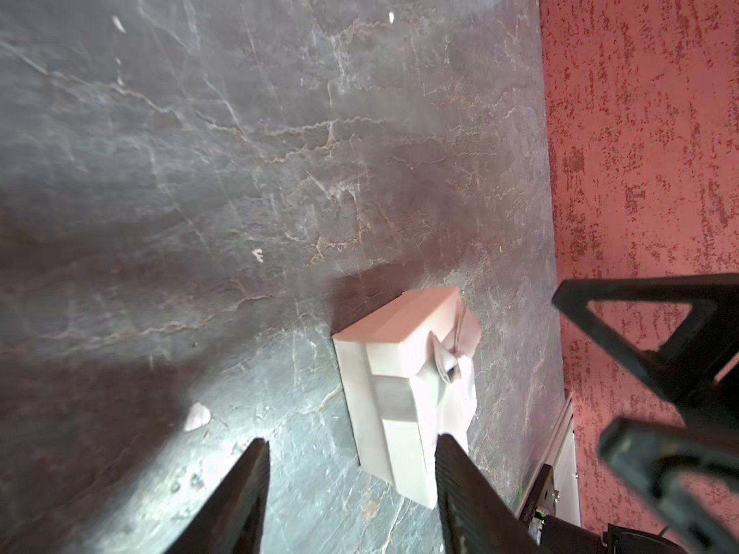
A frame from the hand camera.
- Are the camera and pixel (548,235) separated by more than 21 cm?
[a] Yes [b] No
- [a] Yes
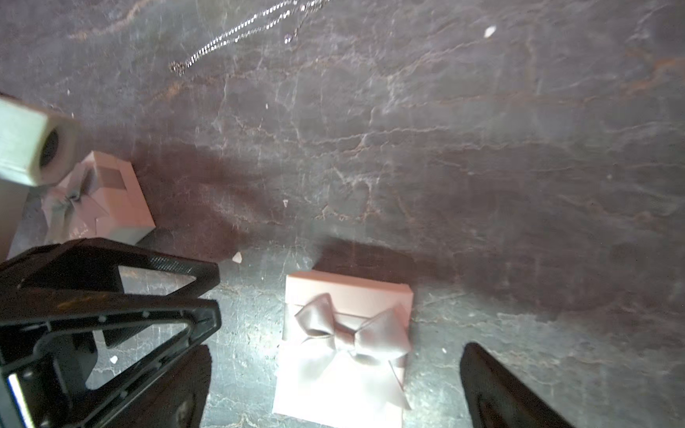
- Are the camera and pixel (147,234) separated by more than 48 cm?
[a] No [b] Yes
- [a] No
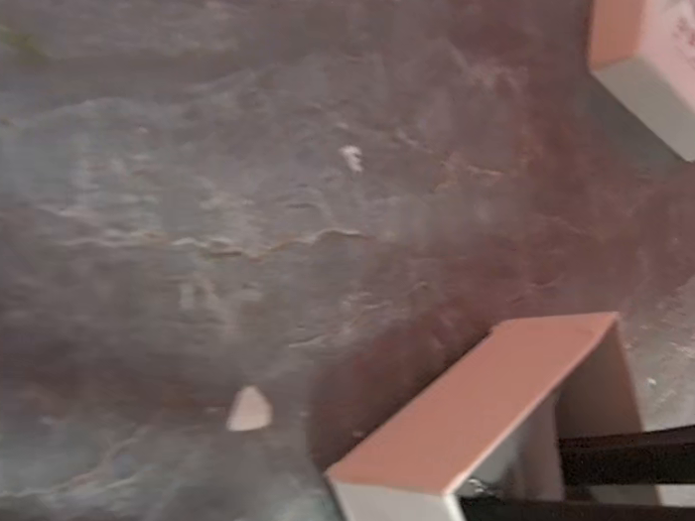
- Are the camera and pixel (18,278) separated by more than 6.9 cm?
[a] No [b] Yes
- [b] Yes
